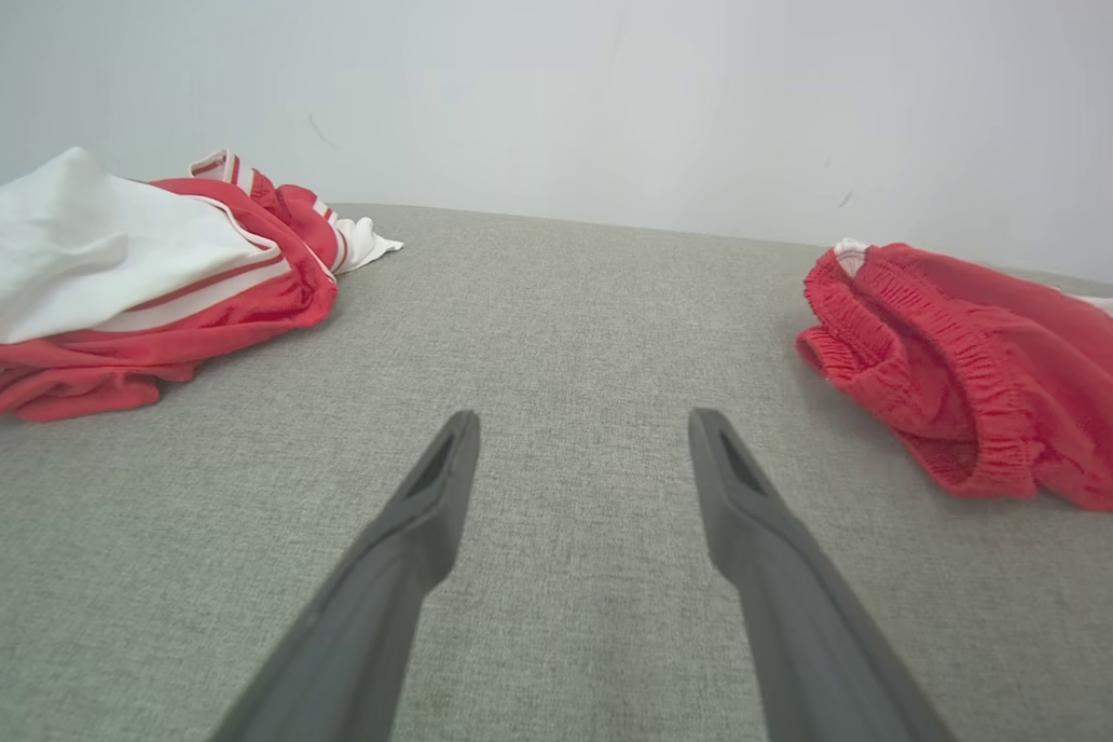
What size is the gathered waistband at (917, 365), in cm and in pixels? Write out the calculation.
Actual size ≈ 12.2 cm
Endpoints: (813, 268), (1030, 470)
Apparent size = √((1030 - 813)² + (470 - 268)²) = 296 px
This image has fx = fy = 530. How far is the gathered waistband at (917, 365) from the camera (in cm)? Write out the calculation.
Distance = focal length × actual size / apparent size = 530 × 12.2 / 296 = 21.8 cm
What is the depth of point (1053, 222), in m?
0.569
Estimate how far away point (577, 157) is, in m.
0.582
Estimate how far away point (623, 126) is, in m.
0.560
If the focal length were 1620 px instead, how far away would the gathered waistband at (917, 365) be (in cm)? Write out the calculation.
Distance = focal length × actual size / apparent size = 1620 × 12.2 / 296 = 66.8 cm
